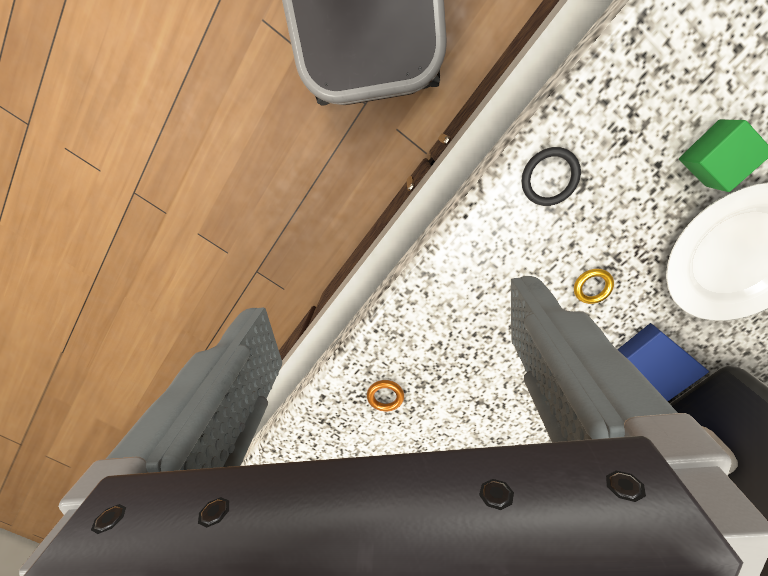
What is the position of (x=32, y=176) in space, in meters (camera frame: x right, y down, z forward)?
(-1.297, -0.411, 1.407)

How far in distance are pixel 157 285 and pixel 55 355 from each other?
0.678 m

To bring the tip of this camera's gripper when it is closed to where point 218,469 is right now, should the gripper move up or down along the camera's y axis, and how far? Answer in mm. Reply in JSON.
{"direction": "down", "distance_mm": 18}

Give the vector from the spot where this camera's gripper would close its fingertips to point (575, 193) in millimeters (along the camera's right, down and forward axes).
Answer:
(216, -122, 281)

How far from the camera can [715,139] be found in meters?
0.383

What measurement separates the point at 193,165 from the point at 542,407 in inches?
60.12

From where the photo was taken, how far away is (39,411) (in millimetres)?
1903

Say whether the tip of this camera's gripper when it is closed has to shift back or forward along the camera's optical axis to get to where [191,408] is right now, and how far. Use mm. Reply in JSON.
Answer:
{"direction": "back", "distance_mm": 53}

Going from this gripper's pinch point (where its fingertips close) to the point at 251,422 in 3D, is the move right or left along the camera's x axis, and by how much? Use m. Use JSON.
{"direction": "left", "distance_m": 0.046}

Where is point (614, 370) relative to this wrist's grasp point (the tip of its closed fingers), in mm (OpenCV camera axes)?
(51, 5, -65)

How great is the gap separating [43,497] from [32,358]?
3.353ft

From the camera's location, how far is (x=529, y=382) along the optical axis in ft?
0.406

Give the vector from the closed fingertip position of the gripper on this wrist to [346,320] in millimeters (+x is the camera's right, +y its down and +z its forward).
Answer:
(-61, 37, 444)

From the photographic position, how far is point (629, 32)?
36.8 centimetres

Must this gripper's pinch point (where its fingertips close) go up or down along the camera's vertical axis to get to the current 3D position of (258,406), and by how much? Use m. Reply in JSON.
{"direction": "down", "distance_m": 0.027}

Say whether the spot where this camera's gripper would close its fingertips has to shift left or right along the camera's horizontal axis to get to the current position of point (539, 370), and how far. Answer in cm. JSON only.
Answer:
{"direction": "right", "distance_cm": 4.6}

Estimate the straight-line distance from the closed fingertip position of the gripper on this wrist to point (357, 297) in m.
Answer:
0.428

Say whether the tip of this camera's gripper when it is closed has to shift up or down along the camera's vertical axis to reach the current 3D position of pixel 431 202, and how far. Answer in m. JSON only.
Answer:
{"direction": "up", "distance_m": 0.129}

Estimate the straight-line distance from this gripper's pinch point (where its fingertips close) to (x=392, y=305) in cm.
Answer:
35.1

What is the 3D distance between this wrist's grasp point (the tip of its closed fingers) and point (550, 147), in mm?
352
